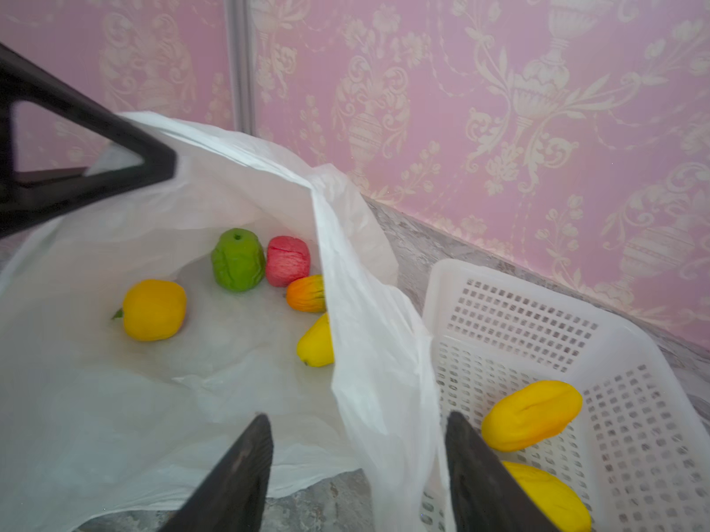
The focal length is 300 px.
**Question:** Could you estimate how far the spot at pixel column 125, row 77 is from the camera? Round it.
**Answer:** 51 cm

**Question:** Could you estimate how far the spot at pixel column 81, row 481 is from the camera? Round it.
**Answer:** 26 cm

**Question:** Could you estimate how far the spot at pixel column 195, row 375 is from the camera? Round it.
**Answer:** 34 cm

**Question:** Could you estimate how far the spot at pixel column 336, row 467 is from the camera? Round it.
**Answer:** 30 cm

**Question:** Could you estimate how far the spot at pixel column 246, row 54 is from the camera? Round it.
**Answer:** 66 cm

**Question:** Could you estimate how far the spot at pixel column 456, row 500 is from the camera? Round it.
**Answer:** 8 cm

